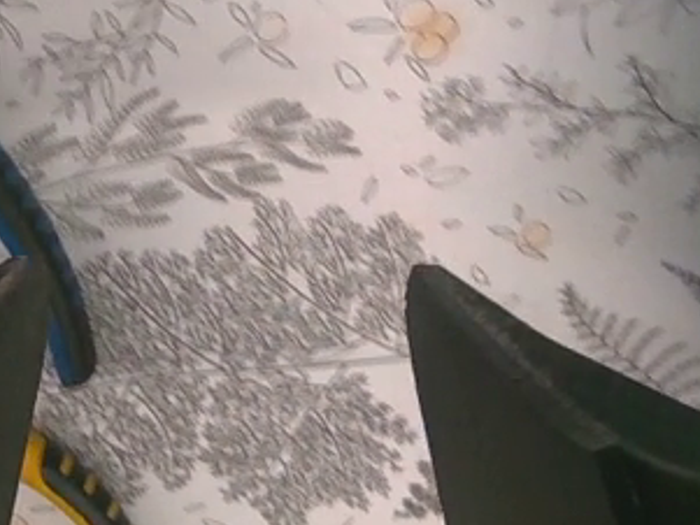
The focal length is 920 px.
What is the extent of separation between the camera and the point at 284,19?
0.23 m

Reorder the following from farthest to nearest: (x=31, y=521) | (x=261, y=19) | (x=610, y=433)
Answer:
1. (x=31, y=521)
2. (x=261, y=19)
3. (x=610, y=433)

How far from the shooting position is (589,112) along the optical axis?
249 mm

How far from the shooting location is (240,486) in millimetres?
281

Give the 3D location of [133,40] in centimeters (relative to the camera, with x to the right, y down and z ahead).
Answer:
(-5.4, -5.6, 22.1)

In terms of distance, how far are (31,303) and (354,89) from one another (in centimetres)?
12.2

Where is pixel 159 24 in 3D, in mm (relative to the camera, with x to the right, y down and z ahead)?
(-48, -59, 220)

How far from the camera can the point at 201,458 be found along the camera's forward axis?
0.28m

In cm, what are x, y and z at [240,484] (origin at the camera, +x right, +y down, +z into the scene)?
(-3.4, 6.7, 28.1)

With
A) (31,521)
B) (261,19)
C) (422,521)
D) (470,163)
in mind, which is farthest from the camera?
(422,521)

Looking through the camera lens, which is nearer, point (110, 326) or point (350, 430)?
point (110, 326)

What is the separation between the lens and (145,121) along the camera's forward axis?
23.0 cm

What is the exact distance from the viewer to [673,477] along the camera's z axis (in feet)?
0.22

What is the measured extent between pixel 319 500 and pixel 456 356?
17.8cm

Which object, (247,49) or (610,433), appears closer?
(610,433)

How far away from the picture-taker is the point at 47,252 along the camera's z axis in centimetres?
22.9

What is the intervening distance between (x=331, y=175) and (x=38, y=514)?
0.451 ft

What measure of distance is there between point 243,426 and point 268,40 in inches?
4.50

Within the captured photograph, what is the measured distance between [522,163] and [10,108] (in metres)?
0.14

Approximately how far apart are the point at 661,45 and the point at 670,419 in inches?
7.02

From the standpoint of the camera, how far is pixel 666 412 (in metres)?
0.09

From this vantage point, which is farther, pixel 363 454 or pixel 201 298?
pixel 363 454

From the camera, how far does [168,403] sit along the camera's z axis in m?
0.27
